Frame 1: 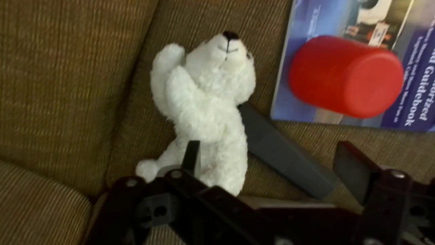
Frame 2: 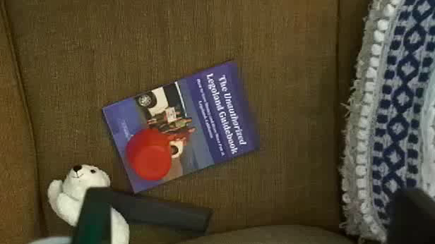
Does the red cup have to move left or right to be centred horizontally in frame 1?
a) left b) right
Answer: a
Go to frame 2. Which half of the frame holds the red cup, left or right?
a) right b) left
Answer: b
